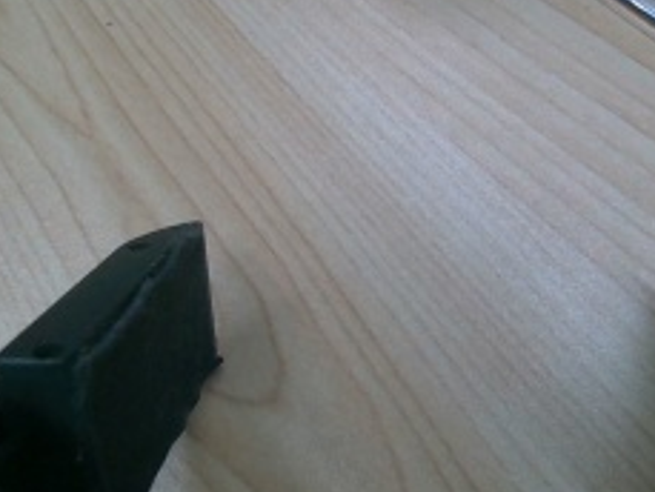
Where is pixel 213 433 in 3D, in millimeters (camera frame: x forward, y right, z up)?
(100, -17, -29)

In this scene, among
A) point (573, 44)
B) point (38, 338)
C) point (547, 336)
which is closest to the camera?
point (38, 338)

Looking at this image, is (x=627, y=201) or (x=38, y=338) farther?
(x=627, y=201)

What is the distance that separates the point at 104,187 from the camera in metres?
0.122

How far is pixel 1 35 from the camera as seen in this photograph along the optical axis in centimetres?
14.2

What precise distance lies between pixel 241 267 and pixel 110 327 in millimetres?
46

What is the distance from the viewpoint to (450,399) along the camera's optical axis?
3.85 inches

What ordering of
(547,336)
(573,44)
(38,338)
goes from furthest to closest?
1. (573,44)
2. (547,336)
3. (38,338)

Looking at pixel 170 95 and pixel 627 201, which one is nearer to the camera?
pixel 627 201

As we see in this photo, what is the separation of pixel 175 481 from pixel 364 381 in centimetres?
3.1

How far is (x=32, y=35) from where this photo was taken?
0.141 m

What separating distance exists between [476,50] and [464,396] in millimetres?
72

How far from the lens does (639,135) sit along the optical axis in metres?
0.114

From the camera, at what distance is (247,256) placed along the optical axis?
0.369 feet

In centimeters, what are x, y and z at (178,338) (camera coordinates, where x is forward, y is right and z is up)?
(8.2, -1.8, -1.2)

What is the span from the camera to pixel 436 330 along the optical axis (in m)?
0.103

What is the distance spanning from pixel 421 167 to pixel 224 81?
0.046 m

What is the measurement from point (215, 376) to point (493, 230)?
5.3cm

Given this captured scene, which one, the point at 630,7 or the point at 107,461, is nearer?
the point at 107,461

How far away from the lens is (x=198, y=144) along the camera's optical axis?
12.4 cm

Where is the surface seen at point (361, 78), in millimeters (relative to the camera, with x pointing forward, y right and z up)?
(127, 7, 35)

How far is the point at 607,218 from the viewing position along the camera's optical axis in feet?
0.352
